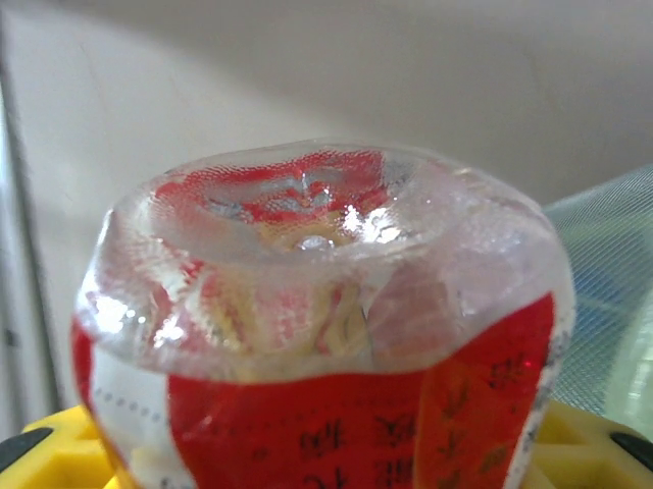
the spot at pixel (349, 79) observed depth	0.315 m
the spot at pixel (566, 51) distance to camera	0.363 m
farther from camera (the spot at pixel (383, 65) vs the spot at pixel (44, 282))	the spot at pixel (383, 65)
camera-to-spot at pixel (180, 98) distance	0.288 m
